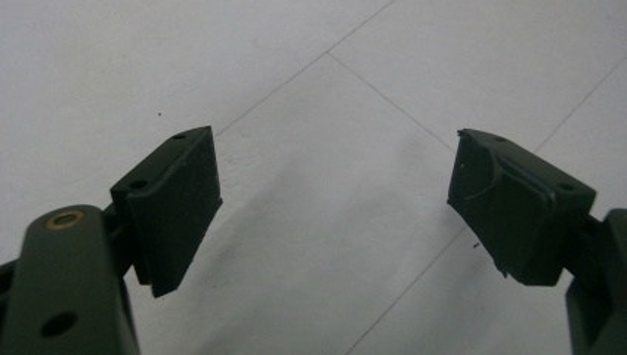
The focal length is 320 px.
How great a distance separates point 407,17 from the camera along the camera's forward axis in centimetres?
15.4

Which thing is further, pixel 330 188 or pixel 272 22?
pixel 272 22

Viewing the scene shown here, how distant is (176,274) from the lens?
0.259ft

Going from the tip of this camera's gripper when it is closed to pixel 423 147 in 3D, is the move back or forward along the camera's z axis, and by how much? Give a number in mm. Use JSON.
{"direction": "forward", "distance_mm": 20}

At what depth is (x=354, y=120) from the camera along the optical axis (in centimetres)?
13.4

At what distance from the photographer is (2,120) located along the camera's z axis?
0.143 m

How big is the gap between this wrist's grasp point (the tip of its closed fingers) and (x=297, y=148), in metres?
0.026

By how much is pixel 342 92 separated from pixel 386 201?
5.2cm

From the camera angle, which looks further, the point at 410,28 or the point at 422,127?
the point at 410,28

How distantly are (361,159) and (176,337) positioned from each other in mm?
91

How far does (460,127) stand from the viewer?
0.427 feet

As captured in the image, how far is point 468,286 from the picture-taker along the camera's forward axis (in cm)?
10.8

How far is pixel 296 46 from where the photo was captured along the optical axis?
0.151 metres

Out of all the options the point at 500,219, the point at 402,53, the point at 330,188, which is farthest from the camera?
the point at 402,53

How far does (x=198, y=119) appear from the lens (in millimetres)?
139

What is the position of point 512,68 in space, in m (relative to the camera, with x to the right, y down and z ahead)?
(0.087, -0.048, 0.140)

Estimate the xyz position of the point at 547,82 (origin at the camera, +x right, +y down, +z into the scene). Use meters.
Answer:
(0.100, -0.041, 0.136)

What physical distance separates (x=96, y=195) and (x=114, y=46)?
0.079 metres

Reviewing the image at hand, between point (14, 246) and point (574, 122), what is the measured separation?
0.735 feet

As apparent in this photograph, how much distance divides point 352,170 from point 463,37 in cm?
8.5

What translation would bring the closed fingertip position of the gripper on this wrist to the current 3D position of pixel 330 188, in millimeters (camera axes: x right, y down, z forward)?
(2, 9, 16)

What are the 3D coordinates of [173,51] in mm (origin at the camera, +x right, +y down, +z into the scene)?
(-68, -61, 154)

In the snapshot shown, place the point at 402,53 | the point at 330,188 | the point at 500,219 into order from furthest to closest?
the point at 402,53, the point at 330,188, the point at 500,219

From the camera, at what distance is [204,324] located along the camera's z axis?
107mm

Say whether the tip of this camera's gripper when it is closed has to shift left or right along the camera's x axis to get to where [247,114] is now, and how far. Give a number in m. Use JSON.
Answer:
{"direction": "left", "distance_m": 0.033}

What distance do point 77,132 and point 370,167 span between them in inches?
5.00
